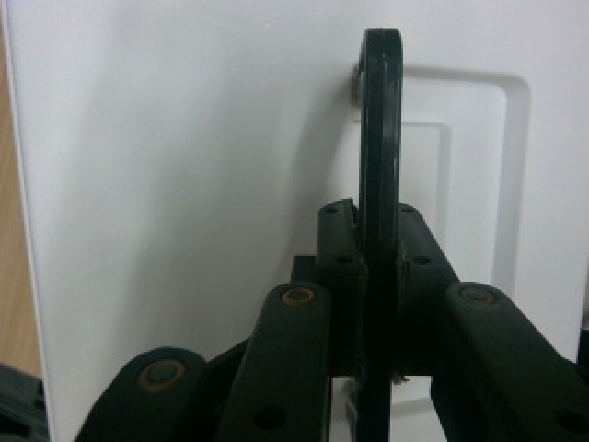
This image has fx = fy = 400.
How big is the depth gap between the surface at (6, 297) and the surface at (264, 345), in centimeters?
Answer:
approximately 37.4 cm
Could you estimate how far the surface at (6, 186) is from the camera, in centimeters?
Answer:
approximately 42.8 cm
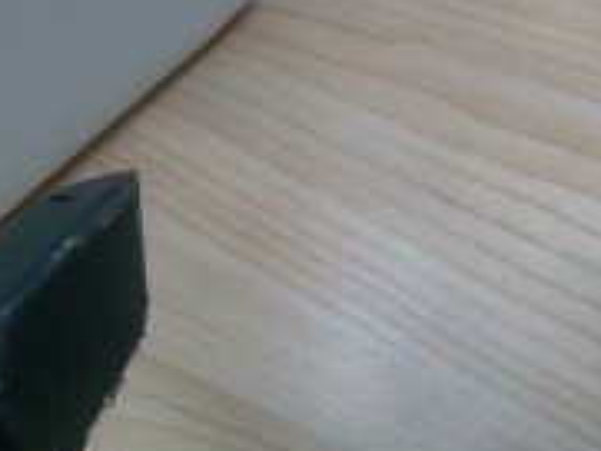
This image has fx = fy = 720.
Could you estimate how far the surface at (592, 177) is from the camera, in centimeters?
Answer:
approximately 16.4 cm
